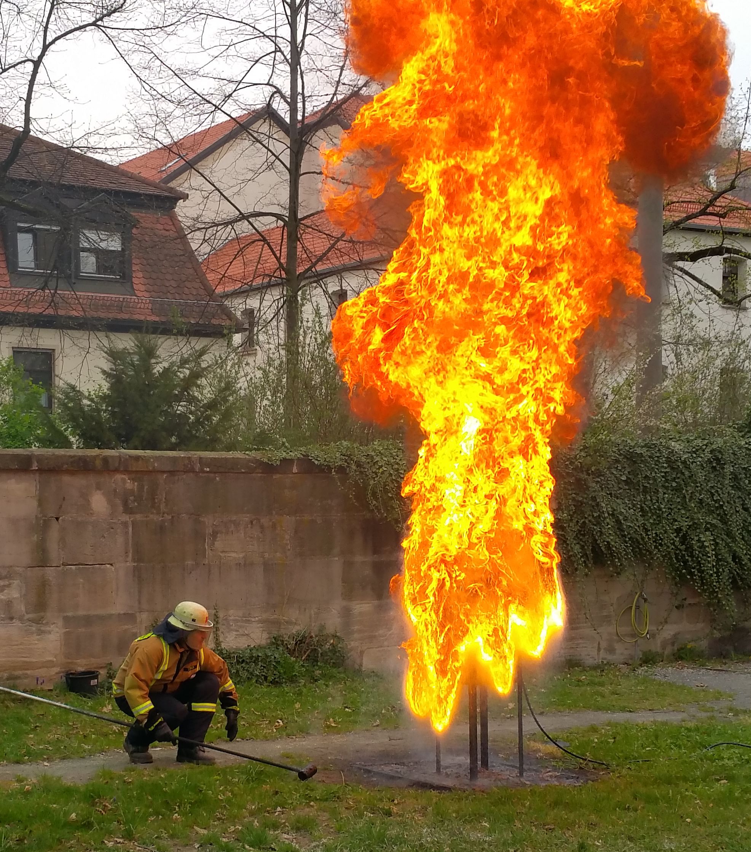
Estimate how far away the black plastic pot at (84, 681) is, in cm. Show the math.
Edge pixels: (65, 682), (98, 682)
True size ≈ 32.5 cm
Size in pixels = 98 - 65 = 33 px
Focal length ≈ 1060 px
Depth = focal length * true size / size in pixels = 1060 * 32.5 / 33 = 1043.9 cm
